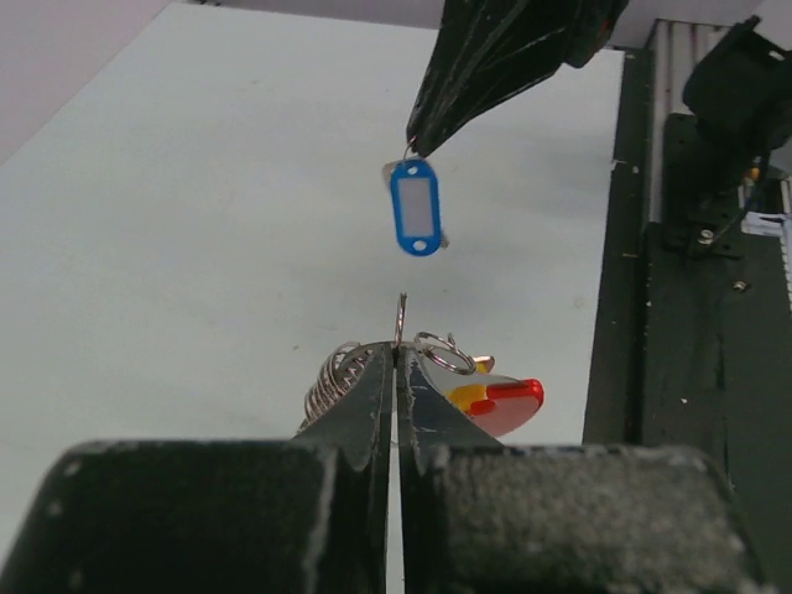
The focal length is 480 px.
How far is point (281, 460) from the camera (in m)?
0.034
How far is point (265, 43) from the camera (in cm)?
70.2
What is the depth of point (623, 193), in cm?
51.9
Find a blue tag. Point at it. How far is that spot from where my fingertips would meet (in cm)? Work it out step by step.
Where the fingertips would meet: pixel (394, 358), depth ≈ 14.9 cm
Blue tag: pixel (413, 180), depth ≈ 21.8 cm
Forward = object depth − fingertip depth = 21.8 − 14.9 = 6.9 cm
Right of the fingertips ≈ 0.8 cm
Down from the fingertips ≈ -7.2 cm
Straight-line distance = √(forward² + right² + down²) = √(6.9² + 0.8² + (-7.2)²) = 10.0 cm
